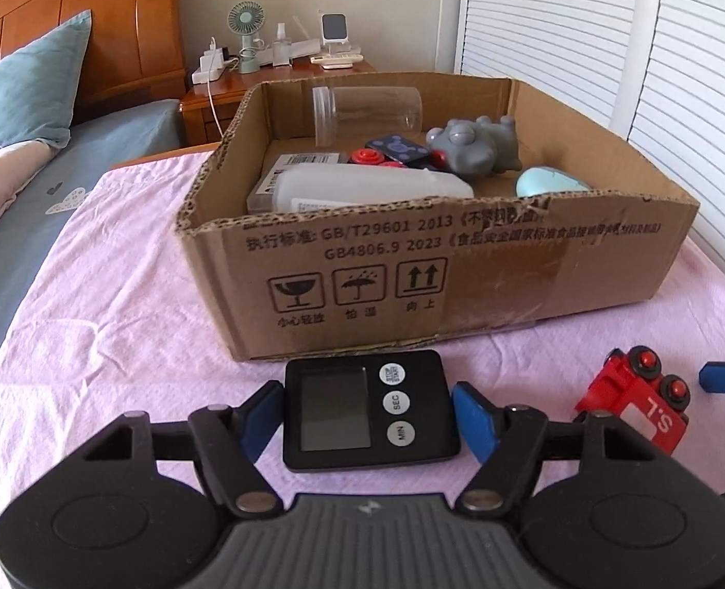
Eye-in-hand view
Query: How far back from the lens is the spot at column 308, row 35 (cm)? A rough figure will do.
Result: 98 cm
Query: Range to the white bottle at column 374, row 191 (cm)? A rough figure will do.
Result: 16 cm
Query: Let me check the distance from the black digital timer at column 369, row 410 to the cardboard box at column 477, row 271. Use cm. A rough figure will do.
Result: 7 cm
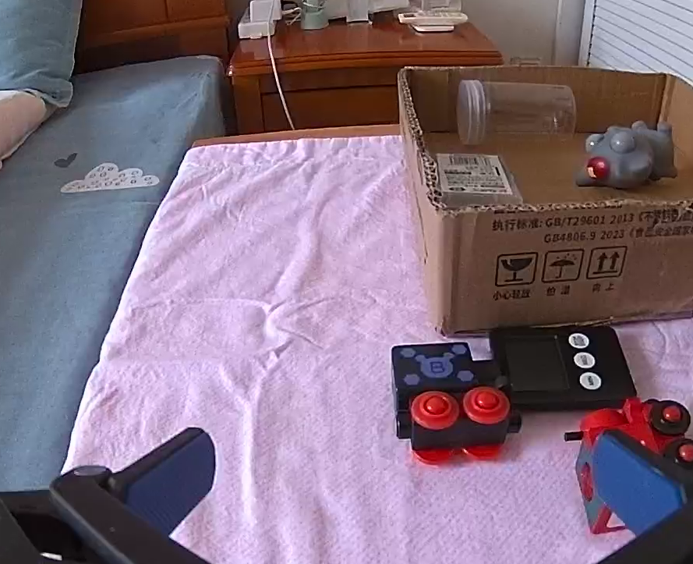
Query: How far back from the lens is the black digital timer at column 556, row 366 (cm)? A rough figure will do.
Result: 27 cm
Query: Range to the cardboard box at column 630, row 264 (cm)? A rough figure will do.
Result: 27 cm
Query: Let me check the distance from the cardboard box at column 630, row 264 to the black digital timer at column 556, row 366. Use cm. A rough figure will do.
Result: 7 cm
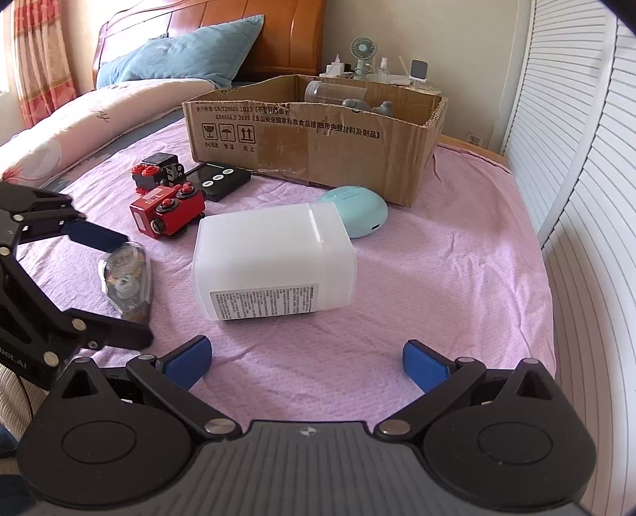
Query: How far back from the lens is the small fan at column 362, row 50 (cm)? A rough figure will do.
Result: 89 cm
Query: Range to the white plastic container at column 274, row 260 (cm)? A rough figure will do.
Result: 14 cm
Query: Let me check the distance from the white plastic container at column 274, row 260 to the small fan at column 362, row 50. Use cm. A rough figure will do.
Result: 116 cm
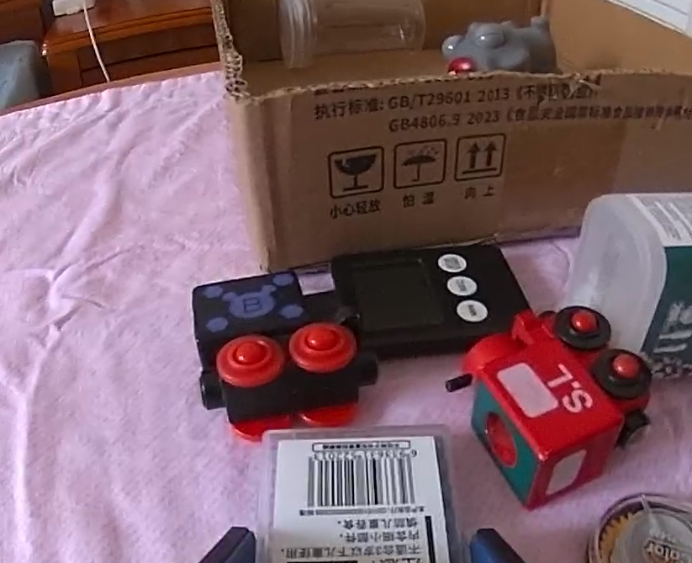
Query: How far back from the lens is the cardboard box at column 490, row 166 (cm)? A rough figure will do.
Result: 24 cm
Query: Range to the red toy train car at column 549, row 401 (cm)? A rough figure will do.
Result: 16 cm
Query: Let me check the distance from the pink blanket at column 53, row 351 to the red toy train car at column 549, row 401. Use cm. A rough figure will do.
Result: 18 cm
